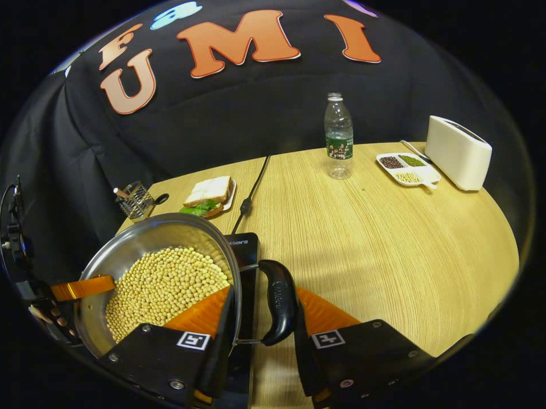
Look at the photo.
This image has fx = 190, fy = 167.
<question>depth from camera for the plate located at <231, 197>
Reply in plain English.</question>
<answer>Maybe 38.1 cm.</answer>
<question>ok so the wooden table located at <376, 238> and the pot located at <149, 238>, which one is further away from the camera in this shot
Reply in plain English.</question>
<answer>The wooden table sits farther back.</answer>
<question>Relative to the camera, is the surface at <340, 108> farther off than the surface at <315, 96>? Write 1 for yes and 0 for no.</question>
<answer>0</answer>
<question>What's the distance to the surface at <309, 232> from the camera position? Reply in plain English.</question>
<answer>About 29.0 cm from the camera.</answer>
